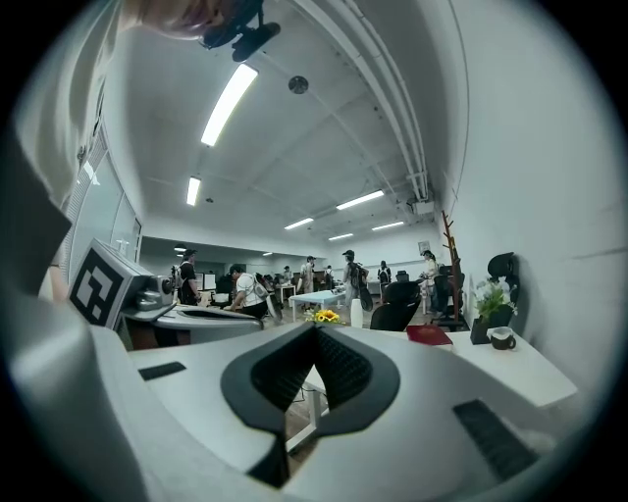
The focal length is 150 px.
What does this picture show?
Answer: A fisheye view past a gripper's dark fingers shows a bright white room with several people, tables, black chairs, and a white table holding a red item, a potted plant and a cup.
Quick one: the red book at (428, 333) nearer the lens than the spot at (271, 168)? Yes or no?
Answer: Yes.
